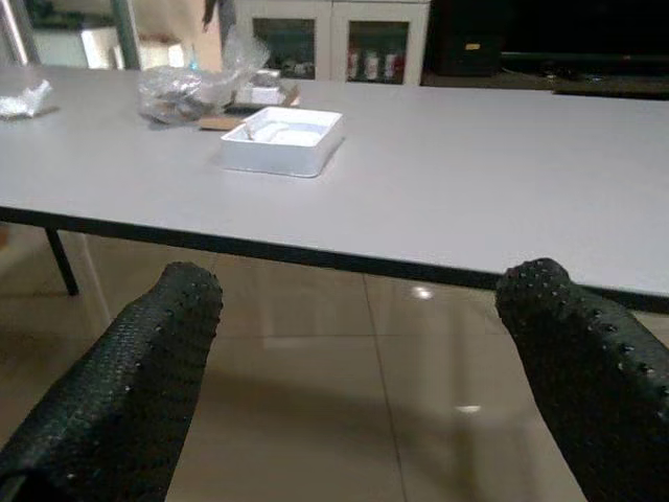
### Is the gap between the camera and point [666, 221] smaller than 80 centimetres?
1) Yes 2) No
1)

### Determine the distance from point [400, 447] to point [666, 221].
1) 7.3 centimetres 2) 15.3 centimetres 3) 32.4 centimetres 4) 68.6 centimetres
4)

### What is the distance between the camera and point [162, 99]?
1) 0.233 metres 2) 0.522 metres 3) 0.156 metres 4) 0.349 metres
2)

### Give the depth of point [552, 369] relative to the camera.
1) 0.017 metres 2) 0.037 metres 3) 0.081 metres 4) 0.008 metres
3)

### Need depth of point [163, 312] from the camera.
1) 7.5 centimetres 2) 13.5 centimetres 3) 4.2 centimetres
1)

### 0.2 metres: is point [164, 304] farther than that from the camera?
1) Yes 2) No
2)

